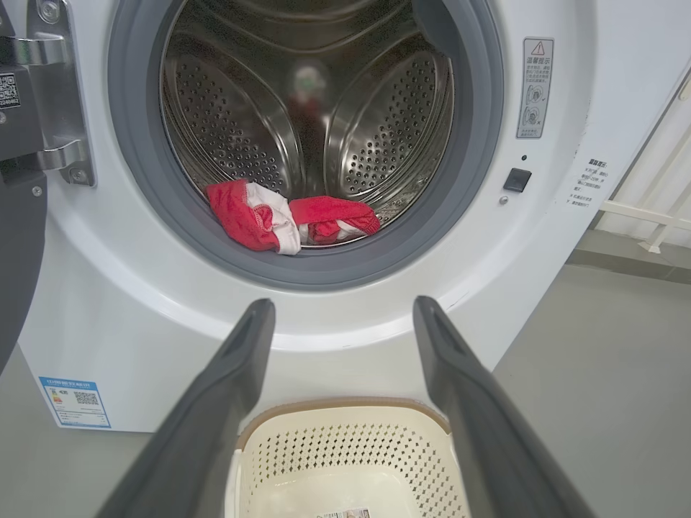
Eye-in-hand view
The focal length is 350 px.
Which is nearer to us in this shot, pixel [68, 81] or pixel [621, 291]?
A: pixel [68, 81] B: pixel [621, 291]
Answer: A
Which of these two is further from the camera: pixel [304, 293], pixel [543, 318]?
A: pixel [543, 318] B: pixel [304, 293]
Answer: A
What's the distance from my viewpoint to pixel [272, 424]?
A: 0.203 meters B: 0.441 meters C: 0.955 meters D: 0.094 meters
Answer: B
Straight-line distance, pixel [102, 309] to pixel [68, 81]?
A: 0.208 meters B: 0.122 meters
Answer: A
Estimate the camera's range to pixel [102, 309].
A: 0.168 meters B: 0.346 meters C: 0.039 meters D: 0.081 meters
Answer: B
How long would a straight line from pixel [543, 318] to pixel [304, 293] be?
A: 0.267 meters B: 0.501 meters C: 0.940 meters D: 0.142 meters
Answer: C
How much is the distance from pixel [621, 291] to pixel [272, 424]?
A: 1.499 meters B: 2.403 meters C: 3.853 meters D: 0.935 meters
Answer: A
